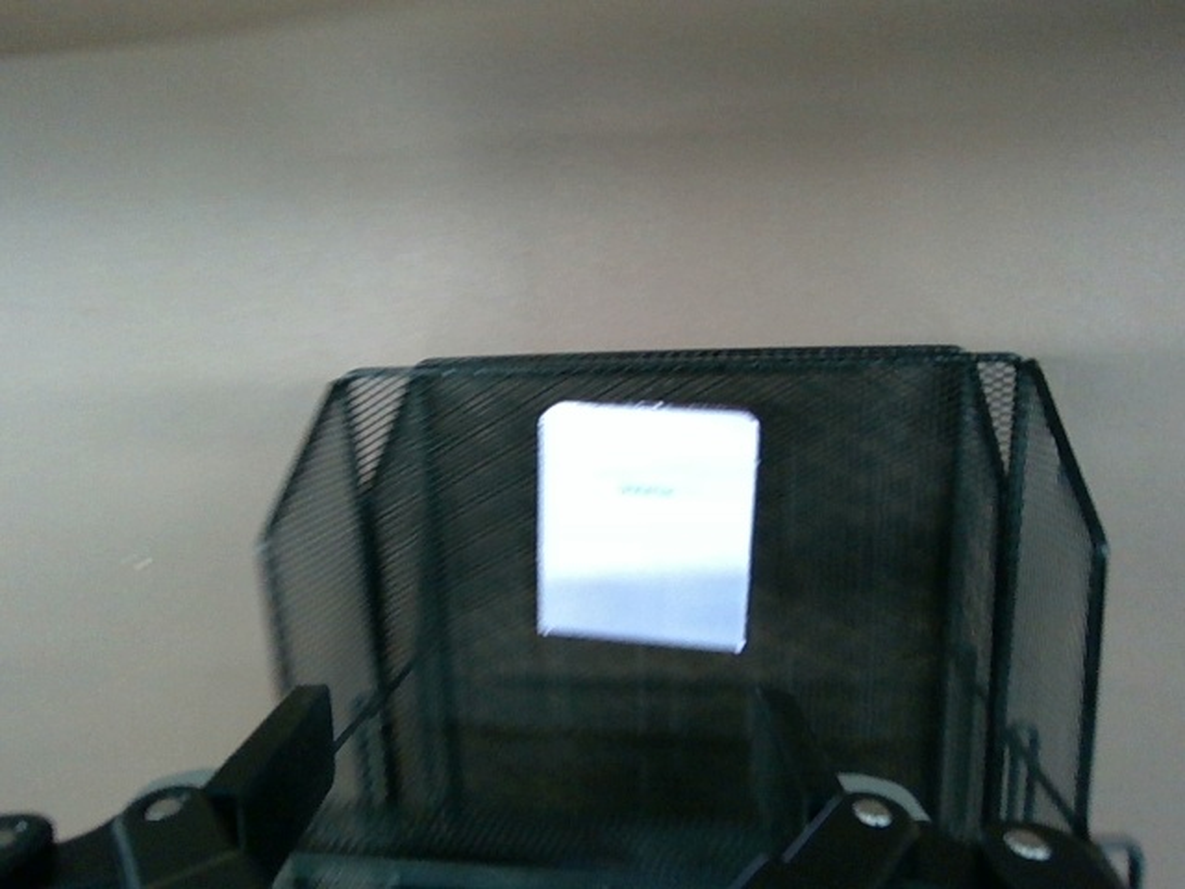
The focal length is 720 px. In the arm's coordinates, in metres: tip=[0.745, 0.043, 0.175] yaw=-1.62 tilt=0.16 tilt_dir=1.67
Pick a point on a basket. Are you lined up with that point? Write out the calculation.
Basket: at (889, 556)
Spot straight below the gripper: (605, 578)
Gap right in the image ~ 0.118 m
Gap up in the image ~ -0.013 m (measured parallel to the ground, though from here the point appears above the landing spot)
Image right, in the arm's axes = (cos(yaw), sin(yaw)) = (cos(-1.62), sin(-1.62)) = (-0.049, -0.999)
Image up, in the arm's axes = (-sin(yaw), cos(yaw)) = (0.999, -0.049)
Move = gap right * image right + gap up * image up = 0.118 * (-0.049, -0.999) + (-0.013) * (0.999, -0.049) = (-0.019, -0.117) m
Goal = tip + move = (0.745, 0.043) + (-0.019, -0.117) = (0.726, -0.074) m
Length of the move = sqrt((-0.019)**2 + (-0.117)**2) = 0.119 m
Lined up (within 0.02 m)? 0.119 >= 0.02, so no
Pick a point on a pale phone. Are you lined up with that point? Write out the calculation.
Pale phone: at (648, 526)
Spot straight below the gripper: (605, 578)
Gap right in the image ~ 0.016 m
Gap up in the image ~ 0.020 m
Image right, in the arm's axes = (cos(yaw), sin(yaw)) = (cos(-1.62), sin(-1.62)) = (-0.049, -0.999)
Image up, in the arm's axes = (-sin(yaw), cos(yaw)) = (0.999, -0.049)
Move = gap right * image right + gap up * image up = 0.016 * (-0.049, -0.999) + 0.020 * (0.999, -0.049) = (0.019, -0.017) m
Goal = tip + move = (0.745, 0.043) + (0.019, -0.017) = (0.764, 0.026) m
Length of the move = sqrt(0.019**2 + (-0.017)**2) = 0.025 m
Lined up (within 0.02 m)? 0.025 >= 0.02, so no
